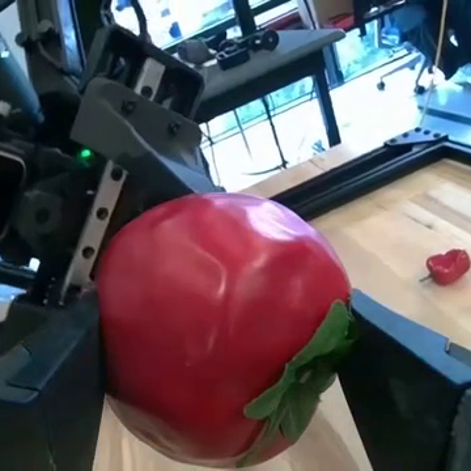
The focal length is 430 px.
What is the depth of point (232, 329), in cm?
8.3
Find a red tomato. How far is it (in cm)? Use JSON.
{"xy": [223, 281], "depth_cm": 8.5}
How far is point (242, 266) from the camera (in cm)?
8.6
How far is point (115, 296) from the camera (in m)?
0.09
